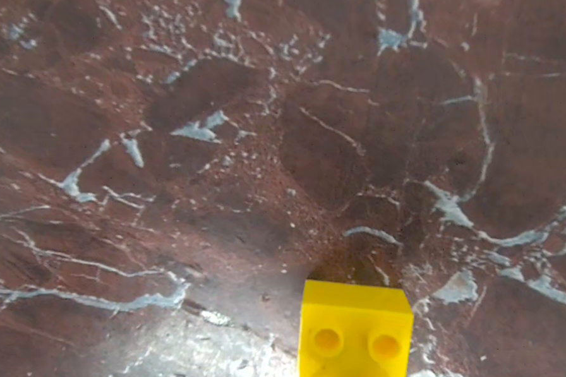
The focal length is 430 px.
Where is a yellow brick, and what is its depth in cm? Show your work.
Position in the image: (354, 336)
Endpoints: (298, 345), (408, 355)
Size in the image = sqrt((408 - 298)^2 + (355 - 345)^2) = 110 px
Actual size: about 3.1 cm
Distance = focal length * actual size / size in the image = 430 * 3.1 / 110 = 12.1 cm
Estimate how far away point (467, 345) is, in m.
0.142
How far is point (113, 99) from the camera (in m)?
0.127
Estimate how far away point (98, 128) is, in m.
0.128
